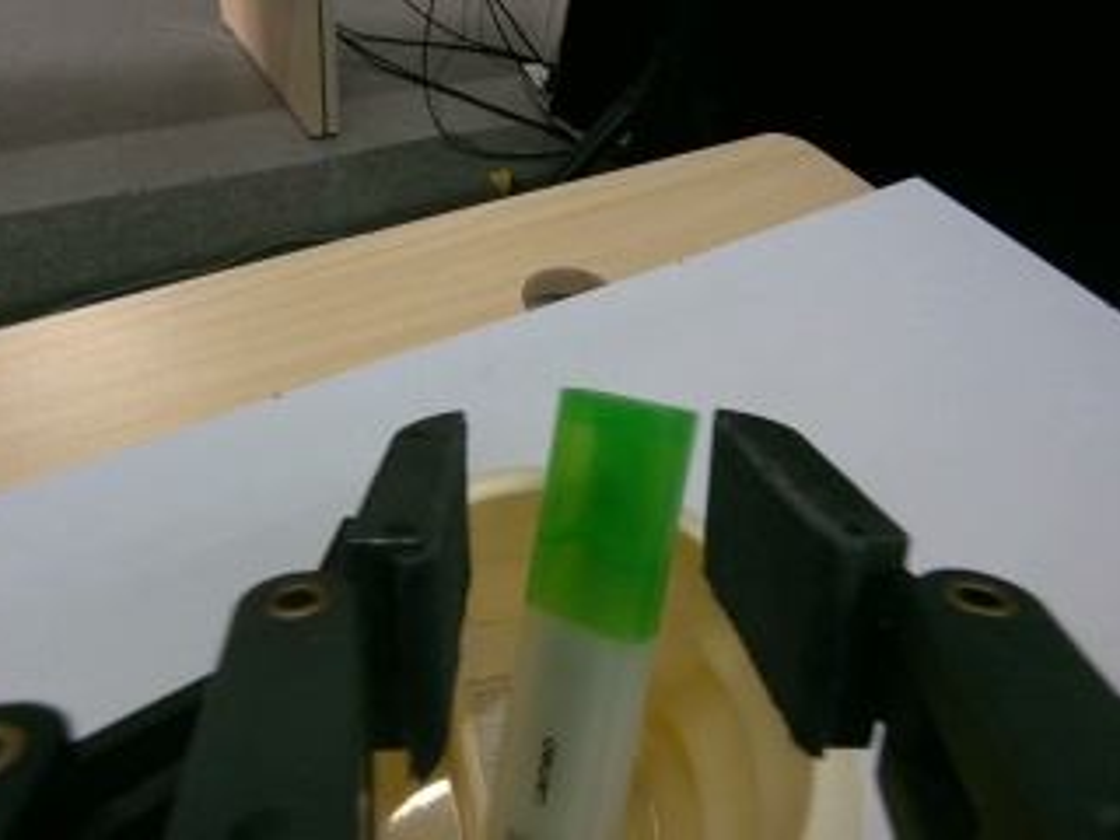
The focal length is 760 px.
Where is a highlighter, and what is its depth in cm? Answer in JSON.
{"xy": [614, 512], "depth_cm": 10.8}
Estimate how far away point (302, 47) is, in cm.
151.6
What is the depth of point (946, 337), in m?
0.358
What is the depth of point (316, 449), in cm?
26.4
